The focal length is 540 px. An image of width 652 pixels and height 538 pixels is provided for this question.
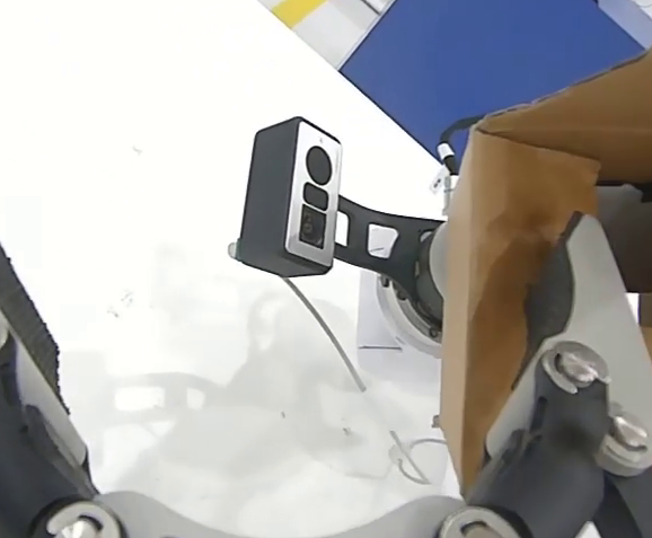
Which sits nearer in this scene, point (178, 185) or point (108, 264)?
point (108, 264)

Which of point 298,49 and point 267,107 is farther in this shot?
point 298,49

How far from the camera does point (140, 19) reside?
49.2 centimetres

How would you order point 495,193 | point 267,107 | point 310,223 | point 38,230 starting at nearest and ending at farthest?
point 495,193 < point 310,223 < point 38,230 < point 267,107

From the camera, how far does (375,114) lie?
63.6 centimetres

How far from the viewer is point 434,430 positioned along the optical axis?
0.479 metres

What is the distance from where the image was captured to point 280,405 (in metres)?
0.407

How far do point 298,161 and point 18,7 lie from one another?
1.209ft

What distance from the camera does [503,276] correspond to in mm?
136

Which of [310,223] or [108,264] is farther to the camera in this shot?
[108,264]

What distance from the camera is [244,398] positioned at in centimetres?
39.3

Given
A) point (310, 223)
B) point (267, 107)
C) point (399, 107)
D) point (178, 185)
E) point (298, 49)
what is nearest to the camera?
point (310, 223)

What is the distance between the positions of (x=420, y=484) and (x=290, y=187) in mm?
310

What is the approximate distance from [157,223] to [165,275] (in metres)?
0.043

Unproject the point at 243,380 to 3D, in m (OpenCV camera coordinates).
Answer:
(-0.060, 0.080, 0.398)

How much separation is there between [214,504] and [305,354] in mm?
129

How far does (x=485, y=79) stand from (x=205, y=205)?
34.55 inches

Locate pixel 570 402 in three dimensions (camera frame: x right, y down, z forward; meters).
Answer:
(0.036, 0.019, 0.085)

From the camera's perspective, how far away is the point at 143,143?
43.5 centimetres

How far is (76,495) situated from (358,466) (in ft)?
1.224

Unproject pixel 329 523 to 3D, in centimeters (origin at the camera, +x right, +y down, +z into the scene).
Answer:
(0.2, 17.2, 39.0)

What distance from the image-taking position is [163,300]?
15.32 inches

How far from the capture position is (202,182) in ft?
1.485
